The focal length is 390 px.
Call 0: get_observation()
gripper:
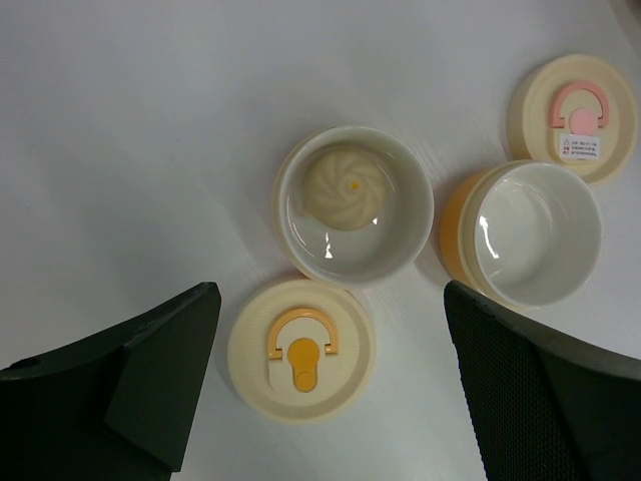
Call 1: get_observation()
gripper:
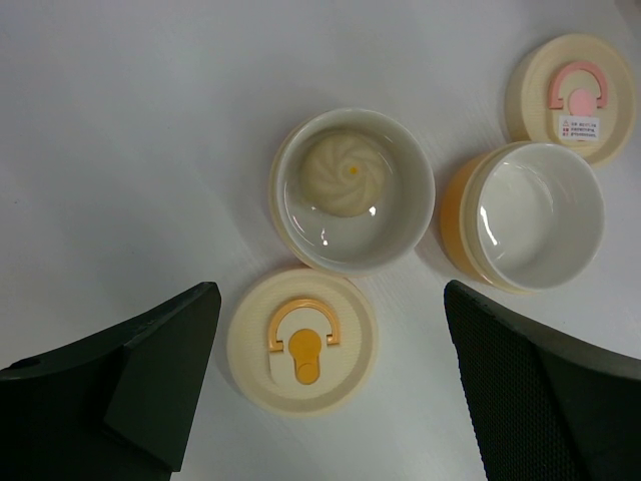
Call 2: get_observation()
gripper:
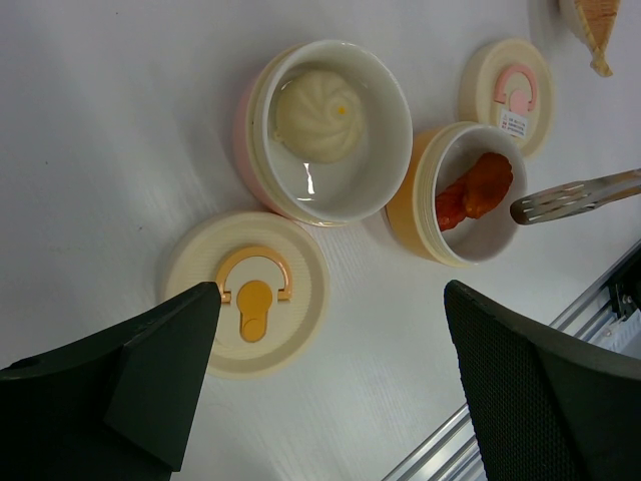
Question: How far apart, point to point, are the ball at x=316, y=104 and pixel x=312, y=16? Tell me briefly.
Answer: 9.0 centimeters or so.

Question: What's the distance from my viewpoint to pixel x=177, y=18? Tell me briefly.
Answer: Approximately 23.6 centimeters.

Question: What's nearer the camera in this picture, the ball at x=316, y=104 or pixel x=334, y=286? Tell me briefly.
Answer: The ball at x=316, y=104, by the look of it.

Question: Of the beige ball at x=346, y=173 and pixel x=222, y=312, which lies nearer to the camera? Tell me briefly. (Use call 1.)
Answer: It looks like the beige ball at x=346, y=173 is nearer.

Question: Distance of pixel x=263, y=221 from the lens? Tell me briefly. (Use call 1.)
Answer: Somewhere near 29.8 centimeters.

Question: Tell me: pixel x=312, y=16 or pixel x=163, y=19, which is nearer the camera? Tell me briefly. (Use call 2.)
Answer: Pixel x=163, y=19 is nearer the lens.

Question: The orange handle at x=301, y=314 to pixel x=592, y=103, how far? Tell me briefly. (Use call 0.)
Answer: I get 30.4 centimeters.

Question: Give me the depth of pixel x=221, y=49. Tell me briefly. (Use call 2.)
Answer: Somewhere near 25.1 centimeters.

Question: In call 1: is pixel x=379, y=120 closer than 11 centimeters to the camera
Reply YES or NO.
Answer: NO

